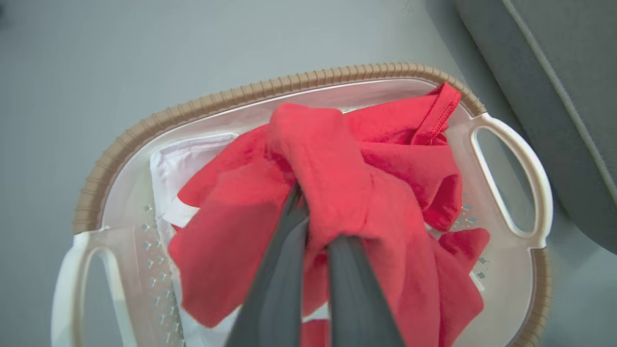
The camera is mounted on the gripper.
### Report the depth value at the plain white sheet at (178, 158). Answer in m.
0.16

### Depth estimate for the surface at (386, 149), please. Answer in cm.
18

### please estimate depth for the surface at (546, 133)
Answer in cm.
33

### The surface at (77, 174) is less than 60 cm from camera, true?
yes

